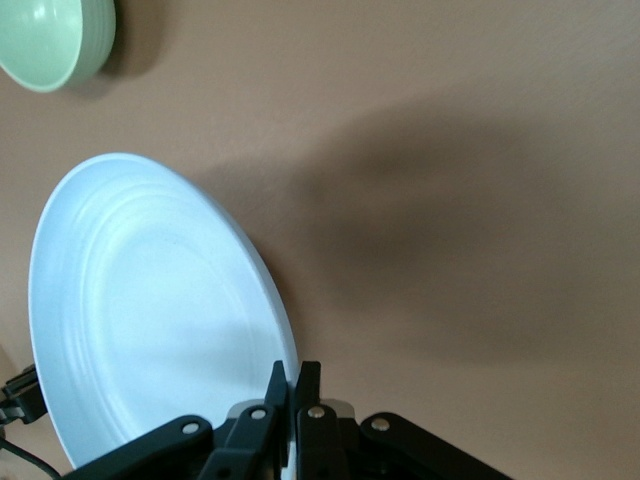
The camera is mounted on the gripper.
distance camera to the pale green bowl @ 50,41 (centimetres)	35
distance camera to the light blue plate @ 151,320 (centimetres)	22
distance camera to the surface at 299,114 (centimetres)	29
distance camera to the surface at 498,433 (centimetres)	30
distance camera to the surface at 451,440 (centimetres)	31
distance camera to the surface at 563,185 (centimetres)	24
